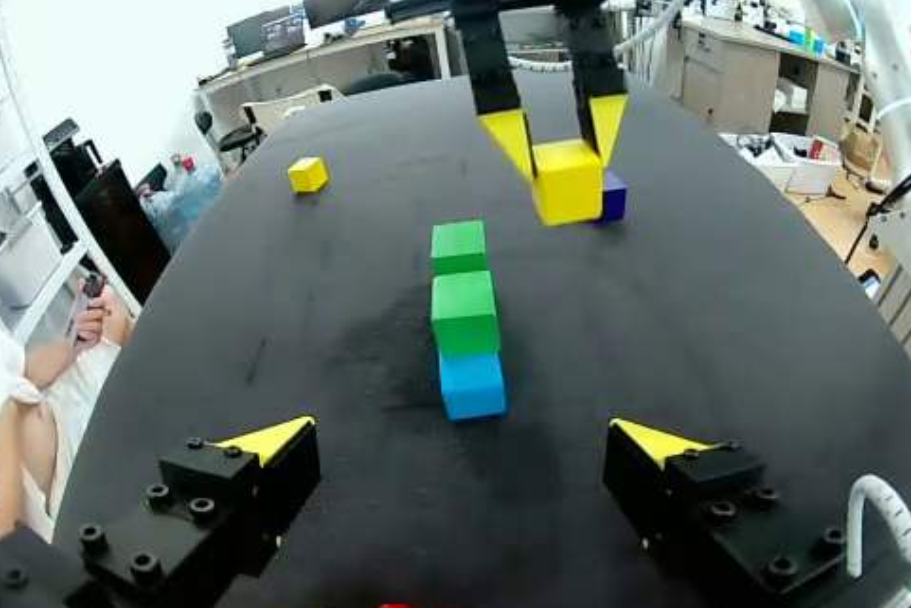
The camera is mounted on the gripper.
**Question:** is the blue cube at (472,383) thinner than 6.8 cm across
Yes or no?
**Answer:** Yes.

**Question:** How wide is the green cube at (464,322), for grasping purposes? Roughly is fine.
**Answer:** That'd be about 3 cm.

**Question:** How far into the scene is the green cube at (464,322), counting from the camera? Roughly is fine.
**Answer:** Estimated at 19 cm.

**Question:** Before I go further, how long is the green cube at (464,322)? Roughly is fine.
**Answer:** It's 4 cm long.

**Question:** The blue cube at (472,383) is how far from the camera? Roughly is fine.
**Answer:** Depth: 19 cm.

